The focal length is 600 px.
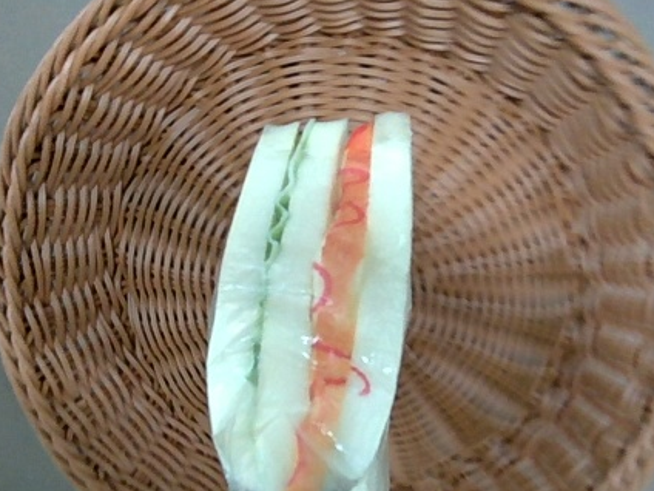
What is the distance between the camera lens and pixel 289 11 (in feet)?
0.805

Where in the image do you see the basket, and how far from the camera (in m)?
(554, 223), 0.261 m

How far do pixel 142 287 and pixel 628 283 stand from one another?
0.713 ft

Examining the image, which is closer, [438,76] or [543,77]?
[543,77]

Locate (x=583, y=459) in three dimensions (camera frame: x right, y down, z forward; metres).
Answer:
(0.111, 0.092, 0.248)

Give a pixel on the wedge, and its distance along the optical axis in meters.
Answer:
(315, 375), 0.139 meters

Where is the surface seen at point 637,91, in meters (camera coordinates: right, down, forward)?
(0.108, -0.053, 0.208)

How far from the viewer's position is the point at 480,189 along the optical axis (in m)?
0.260

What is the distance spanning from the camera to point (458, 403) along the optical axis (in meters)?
0.277

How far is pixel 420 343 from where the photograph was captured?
0.277 metres

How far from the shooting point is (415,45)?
0.254 meters

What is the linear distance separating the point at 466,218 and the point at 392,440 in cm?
11.4

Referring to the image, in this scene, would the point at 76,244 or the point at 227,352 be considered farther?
the point at 76,244

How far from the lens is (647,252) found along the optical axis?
23.1 centimetres

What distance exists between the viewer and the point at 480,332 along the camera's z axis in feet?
0.886

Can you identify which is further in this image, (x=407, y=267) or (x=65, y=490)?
(x=65, y=490)

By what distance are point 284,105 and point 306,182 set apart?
0.351 ft

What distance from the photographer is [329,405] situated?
13.5 cm

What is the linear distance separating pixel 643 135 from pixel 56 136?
222 millimetres
